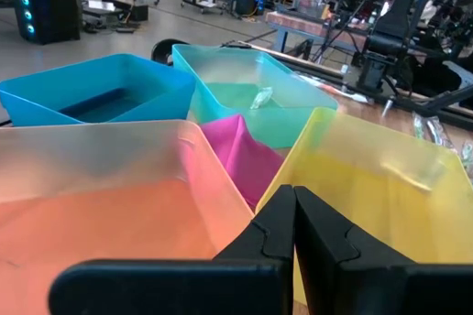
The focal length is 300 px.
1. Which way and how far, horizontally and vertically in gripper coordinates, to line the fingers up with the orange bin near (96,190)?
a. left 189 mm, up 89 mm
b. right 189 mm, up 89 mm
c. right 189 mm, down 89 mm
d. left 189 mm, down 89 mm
d. left 189 mm, down 89 mm
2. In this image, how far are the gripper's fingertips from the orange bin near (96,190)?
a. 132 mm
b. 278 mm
b. 278 mm
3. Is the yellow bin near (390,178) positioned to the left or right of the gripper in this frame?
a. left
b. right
b. right
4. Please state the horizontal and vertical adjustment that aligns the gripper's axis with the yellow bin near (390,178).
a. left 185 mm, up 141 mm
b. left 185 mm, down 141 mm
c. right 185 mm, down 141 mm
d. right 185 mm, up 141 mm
c. right 185 mm, down 141 mm
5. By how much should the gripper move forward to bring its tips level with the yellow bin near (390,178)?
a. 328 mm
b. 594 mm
a. 328 mm
